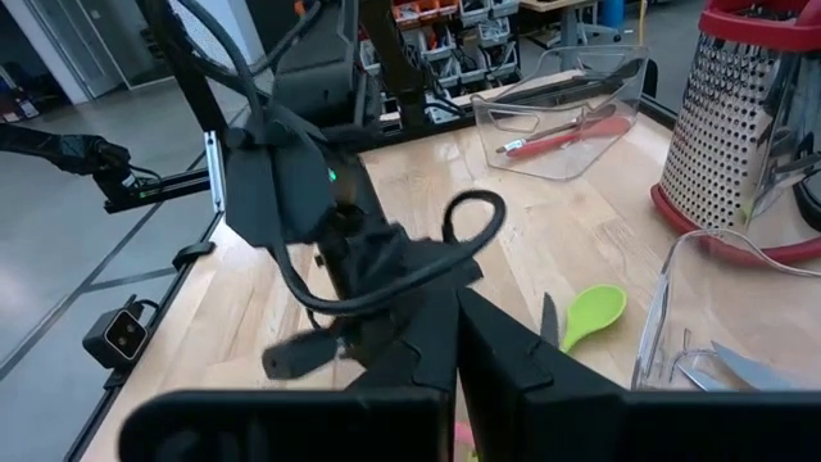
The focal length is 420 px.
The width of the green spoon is 3 centimetres.
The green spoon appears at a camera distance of 36 centimetres.
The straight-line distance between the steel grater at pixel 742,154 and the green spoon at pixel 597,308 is 17 centimetres.
